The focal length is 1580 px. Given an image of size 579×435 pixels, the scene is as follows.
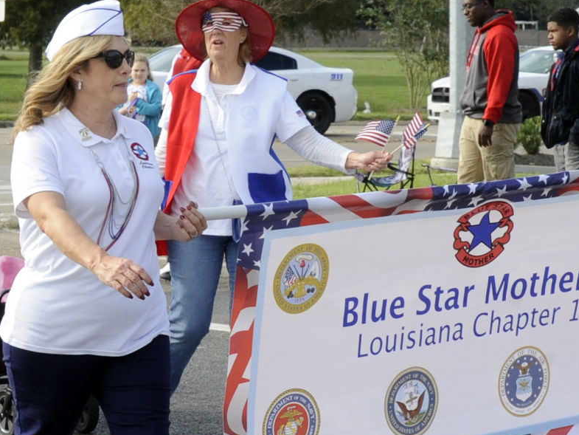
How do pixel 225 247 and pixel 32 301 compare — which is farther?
pixel 225 247

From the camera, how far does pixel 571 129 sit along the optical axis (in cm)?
1275

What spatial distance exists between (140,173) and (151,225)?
0.51 ft

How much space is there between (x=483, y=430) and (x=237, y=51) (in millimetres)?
1875

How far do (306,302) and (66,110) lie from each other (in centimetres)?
93

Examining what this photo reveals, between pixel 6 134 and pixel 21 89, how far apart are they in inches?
726

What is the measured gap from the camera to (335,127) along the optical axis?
32714 millimetres

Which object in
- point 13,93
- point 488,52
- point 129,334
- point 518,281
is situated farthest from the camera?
point 13,93

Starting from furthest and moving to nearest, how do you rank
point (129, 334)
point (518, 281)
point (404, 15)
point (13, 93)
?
point (13, 93)
point (404, 15)
point (518, 281)
point (129, 334)

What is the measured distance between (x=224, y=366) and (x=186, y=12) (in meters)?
3.02

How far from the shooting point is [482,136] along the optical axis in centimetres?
1242

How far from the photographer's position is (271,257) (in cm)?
468

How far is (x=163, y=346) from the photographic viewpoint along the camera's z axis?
454 centimetres

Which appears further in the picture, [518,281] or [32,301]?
[518,281]

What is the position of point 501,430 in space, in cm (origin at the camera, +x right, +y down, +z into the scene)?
(71, 71, 527)

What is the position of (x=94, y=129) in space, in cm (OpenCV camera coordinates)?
(-55, -25, 447)

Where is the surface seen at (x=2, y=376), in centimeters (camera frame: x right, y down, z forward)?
(-126, 70, 699)

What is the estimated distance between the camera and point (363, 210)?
486 cm

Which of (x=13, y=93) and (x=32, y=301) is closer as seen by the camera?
(x=32, y=301)

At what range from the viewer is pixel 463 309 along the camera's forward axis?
5.16 metres

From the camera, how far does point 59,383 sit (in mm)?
4464

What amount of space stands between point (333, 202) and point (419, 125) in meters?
4.53

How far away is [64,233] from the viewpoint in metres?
4.22
